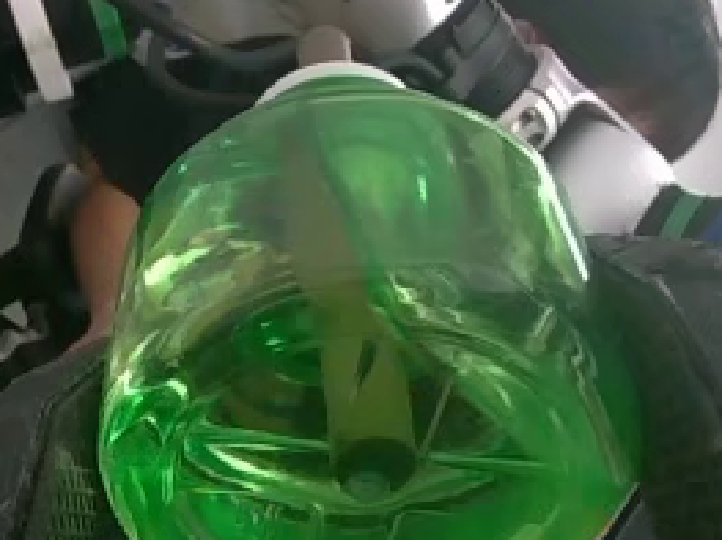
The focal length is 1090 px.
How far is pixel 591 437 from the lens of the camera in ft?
0.287

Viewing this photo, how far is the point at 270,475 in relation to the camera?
0.089 meters

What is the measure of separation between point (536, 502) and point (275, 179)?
35mm

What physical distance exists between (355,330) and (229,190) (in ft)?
0.065

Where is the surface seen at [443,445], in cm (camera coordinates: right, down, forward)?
(0.7, 1.4, 8.9)

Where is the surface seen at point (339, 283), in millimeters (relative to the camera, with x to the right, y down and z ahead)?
(-2, 1, 82)

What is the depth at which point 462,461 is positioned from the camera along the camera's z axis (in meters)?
0.090

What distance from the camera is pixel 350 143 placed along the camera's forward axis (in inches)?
3.77

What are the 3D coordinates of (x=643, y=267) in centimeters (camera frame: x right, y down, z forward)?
(2.3, 0.0, 9.3)

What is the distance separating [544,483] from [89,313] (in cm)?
68.2

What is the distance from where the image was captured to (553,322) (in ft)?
0.275

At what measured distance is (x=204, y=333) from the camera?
3.23 inches

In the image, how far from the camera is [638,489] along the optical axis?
91mm

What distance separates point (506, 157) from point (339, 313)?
25 mm

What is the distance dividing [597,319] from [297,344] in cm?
2.4

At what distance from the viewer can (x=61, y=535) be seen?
7.5 centimetres

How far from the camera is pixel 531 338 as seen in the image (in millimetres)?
84
